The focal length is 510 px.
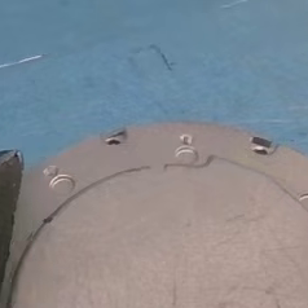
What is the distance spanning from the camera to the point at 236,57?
0.201 meters

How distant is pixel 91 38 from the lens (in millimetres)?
209

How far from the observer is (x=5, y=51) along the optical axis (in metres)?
0.204

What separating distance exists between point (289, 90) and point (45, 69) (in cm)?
9.3

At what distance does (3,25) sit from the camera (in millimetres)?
216

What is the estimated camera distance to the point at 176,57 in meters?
0.201

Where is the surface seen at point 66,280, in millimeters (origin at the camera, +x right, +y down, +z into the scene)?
(-15, 22, 90)

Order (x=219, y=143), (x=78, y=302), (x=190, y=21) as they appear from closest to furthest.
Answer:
(x=78, y=302)
(x=219, y=143)
(x=190, y=21)

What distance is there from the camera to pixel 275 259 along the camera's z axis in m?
0.094

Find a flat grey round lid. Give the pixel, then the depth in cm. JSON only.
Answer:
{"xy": [175, 285], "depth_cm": 9.0}

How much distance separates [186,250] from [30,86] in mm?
117

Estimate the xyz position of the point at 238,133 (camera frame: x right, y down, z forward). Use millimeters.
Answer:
(19, -5, 117)

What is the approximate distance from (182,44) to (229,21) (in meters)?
0.027

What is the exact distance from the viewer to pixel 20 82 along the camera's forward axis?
191 millimetres

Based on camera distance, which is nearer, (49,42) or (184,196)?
(184,196)

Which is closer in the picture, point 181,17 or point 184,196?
point 184,196

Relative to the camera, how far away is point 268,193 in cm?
10.4

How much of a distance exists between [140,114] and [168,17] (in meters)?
0.062
